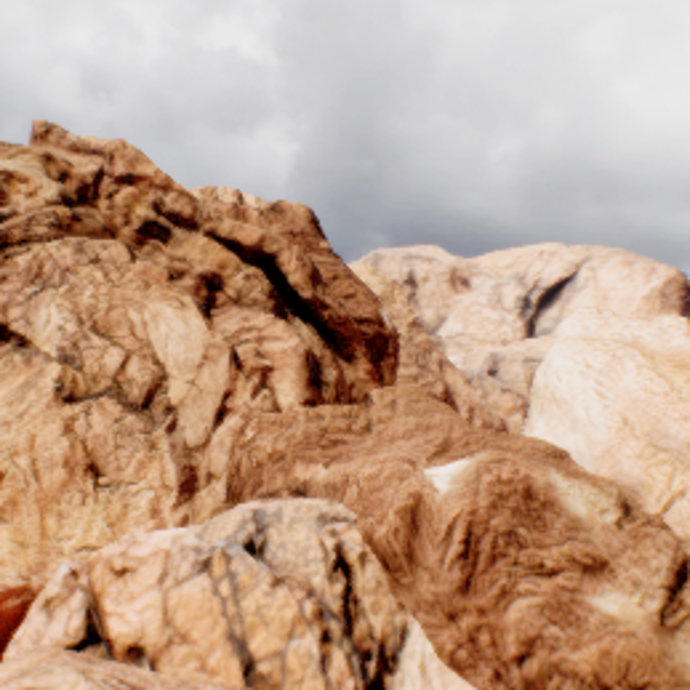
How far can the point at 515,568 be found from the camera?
2911 centimetres

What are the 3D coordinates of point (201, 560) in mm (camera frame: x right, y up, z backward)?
(-4975, -7238, -28772)

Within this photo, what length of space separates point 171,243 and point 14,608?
21.3 meters

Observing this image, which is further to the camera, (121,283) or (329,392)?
(329,392)

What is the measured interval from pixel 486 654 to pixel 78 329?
21.6 meters

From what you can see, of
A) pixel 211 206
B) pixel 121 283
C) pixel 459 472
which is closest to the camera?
pixel 459 472

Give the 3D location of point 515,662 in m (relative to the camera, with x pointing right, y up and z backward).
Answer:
(5.19, -9.95, -28.27)

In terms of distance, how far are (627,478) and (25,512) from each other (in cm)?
2466

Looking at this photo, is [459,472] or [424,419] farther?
[424,419]

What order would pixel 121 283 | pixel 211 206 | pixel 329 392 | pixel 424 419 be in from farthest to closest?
pixel 211 206 → pixel 329 392 → pixel 121 283 → pixel 424 419

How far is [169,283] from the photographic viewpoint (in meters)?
41.3

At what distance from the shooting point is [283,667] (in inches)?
1060

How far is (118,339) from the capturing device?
3823 centimetres

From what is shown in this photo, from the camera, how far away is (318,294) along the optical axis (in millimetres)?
48930

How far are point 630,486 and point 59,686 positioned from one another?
32158 millimetres

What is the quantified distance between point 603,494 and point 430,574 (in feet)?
21.5

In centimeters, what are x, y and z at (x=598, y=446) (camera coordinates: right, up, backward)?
(1074, -432, -3881)

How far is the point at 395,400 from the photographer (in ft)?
131

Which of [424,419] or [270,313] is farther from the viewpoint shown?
[270,313]

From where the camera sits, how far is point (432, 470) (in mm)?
30776

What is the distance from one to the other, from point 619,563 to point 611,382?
12.5m

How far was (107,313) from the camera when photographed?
127ft

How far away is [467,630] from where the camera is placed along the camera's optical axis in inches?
1134
